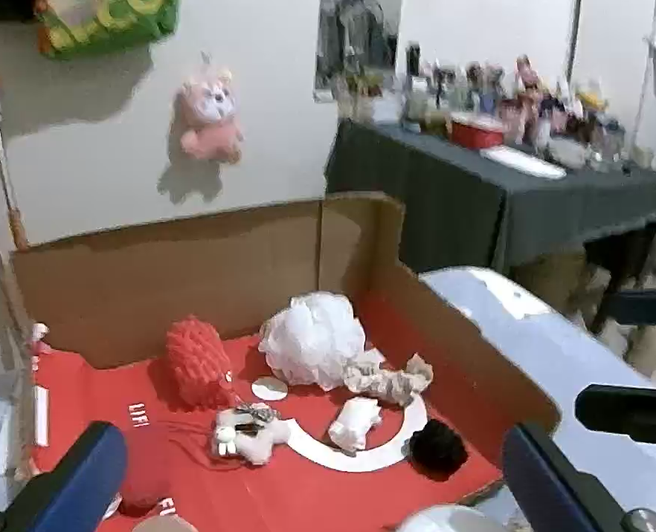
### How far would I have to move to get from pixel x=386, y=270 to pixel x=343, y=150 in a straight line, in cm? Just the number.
99.0

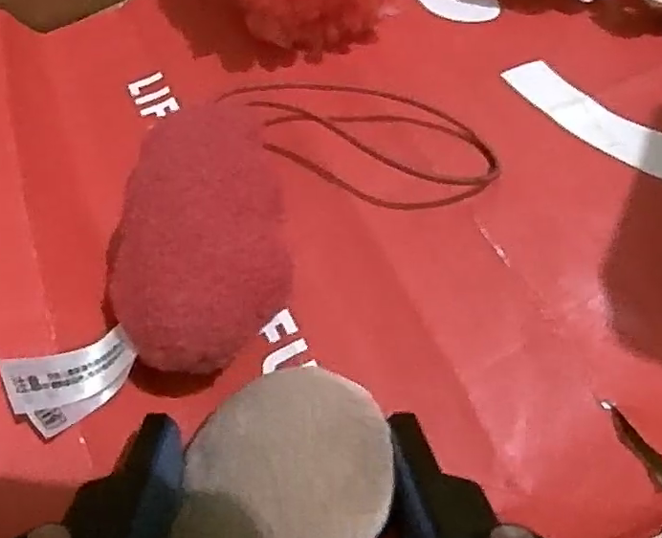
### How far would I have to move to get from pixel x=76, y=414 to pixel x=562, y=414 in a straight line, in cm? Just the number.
11.3

